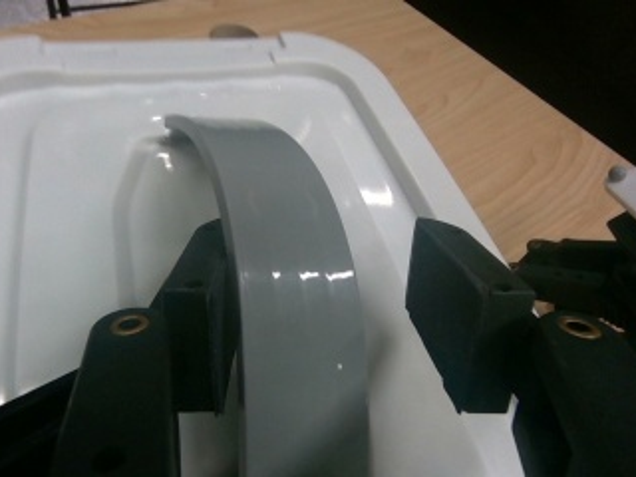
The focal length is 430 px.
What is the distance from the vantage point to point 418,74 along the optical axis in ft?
1.494

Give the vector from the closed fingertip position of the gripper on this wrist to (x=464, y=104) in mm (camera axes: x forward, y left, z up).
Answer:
(326, -143, 141)

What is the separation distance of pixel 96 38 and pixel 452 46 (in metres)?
0.378

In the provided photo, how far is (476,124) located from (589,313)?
24.6 centimetres

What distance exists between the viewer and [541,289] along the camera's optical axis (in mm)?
238

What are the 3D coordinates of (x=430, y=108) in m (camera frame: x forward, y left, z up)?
(0.423, -0.107, 0.125)

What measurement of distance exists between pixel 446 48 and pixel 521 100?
0.103 meters

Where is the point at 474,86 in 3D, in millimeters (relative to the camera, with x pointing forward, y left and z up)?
(464, -163, 160)

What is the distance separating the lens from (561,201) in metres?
0.384

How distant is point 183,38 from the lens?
40.5 centimetres

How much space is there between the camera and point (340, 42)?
1.510 ft

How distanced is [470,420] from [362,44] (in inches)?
15.83

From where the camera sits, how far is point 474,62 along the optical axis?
1.622ft

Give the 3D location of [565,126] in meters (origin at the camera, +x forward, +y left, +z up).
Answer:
(0.457, -0.252, 0.115)

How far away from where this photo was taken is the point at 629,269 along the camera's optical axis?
0.216 m

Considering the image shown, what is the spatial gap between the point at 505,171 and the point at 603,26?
34.66 inches

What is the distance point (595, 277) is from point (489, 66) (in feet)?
1.138

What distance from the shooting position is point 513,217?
359 mm

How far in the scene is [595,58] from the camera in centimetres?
104.5
